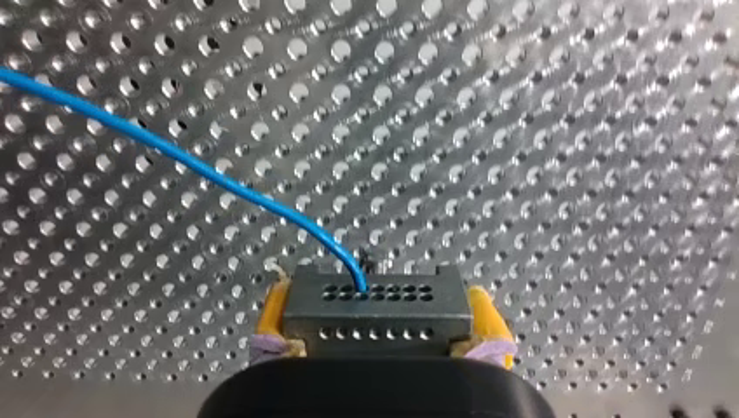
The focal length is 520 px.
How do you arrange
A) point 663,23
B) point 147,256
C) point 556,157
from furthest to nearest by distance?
point 147,256 → point 556,157 → point 663,23

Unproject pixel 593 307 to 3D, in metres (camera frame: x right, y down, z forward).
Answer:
(0.131, 0.049, 0.311)

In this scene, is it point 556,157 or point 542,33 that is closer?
point 542,33

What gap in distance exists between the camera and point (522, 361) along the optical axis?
1.091ft

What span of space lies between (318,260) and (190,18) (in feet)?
0.451

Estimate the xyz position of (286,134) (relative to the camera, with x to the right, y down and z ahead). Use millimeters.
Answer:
(-42, -44, 260)

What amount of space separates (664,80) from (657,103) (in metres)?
0.011

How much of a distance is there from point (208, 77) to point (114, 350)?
19.0 cm

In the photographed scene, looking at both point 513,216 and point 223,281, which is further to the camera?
point 223,281

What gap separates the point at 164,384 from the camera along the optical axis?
0.344 metres

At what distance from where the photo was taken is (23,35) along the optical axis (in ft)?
0.781

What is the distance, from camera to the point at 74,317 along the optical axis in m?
0.319

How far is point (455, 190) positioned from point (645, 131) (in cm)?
9.6

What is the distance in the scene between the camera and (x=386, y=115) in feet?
0.838

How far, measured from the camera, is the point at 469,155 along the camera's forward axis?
0.265m

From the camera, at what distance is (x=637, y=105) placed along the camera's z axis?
0.252m

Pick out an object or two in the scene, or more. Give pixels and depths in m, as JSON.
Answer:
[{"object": "perforated metal table", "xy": [565, 175], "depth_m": 0.270}]

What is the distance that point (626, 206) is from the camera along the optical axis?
278 mm
